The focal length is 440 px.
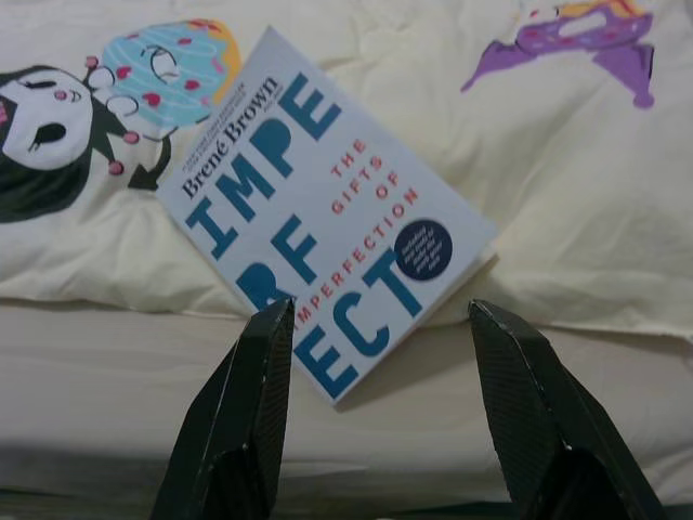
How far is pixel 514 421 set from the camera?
83mm

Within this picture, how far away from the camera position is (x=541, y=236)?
26.5 centimetres

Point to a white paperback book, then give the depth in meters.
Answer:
[325, 222], 0.264 meters

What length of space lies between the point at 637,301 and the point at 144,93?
1.212 feet

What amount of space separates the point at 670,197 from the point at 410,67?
0.189 metres

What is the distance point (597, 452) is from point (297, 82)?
0.854ft

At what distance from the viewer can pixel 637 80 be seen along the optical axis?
0.277m

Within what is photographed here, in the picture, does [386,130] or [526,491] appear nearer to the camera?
[526,491]

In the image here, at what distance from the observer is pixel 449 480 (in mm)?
280

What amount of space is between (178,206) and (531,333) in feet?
0.879

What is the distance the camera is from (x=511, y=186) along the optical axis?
0.273 metres

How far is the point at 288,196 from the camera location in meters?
0.275

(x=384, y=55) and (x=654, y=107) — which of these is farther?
(x=384, y=55)

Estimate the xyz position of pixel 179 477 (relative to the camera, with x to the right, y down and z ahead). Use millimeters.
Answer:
(-24, 31, 64)

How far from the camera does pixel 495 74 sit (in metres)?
0.304

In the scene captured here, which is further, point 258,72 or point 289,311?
point 258,72

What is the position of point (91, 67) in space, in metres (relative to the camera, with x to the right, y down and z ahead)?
(-0.205, -0.154, 0.356)

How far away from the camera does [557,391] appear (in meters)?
0.075
